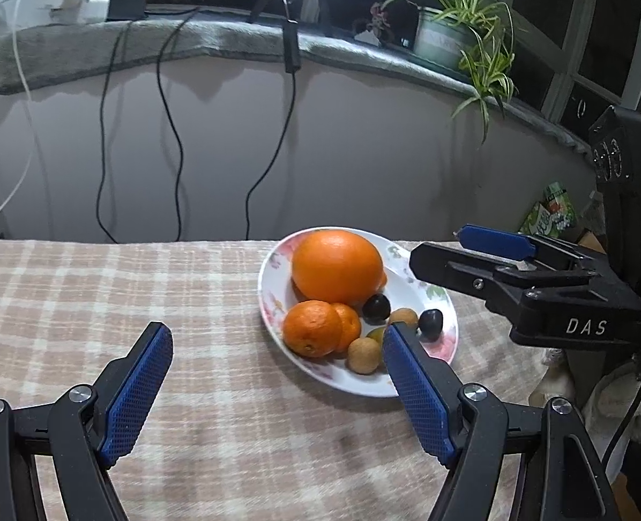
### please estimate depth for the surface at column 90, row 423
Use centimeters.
6.1 centimeters

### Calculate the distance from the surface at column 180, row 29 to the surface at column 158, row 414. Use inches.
15.4 inches

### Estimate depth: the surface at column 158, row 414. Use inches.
7.1 inches

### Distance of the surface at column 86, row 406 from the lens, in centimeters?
6.2 centimeters

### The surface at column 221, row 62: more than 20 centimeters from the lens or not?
Yes

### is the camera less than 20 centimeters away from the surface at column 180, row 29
No

